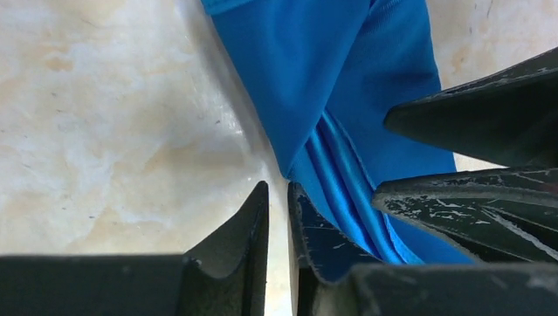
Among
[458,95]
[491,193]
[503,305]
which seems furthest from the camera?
[458,95]

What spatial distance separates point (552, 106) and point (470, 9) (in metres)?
0.079

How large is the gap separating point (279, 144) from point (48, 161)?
0.077 metres

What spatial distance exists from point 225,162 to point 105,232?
0.170ft

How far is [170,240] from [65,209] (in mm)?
41

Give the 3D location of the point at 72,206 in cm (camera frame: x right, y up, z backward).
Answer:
(-7.2, -1.7, -13.1)

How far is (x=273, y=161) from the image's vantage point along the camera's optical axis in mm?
164

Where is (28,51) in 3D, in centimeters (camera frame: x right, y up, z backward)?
(-7.4, 3.1, -10.9)

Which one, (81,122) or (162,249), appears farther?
(162,249)

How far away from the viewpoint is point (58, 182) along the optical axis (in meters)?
0.126

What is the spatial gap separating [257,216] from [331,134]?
0.171 feet

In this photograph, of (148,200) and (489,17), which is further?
(489,17)

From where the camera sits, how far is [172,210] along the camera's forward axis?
150 mm

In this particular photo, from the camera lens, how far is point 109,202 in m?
0.137

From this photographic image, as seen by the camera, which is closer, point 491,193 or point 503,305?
point 503,305

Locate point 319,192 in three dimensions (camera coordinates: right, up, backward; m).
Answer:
(0.017, -0.014, -0.157)

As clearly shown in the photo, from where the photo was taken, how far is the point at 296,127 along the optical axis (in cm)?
13.3

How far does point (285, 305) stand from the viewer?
20.0cm

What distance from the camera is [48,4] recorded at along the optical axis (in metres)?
0.107

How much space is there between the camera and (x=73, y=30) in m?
0.112

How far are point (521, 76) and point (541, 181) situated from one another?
4.4 centimetres

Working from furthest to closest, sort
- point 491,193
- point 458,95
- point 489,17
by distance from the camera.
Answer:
point 489,17 > point 458,95 > point 491,193

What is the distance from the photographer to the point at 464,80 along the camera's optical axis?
0.204 m
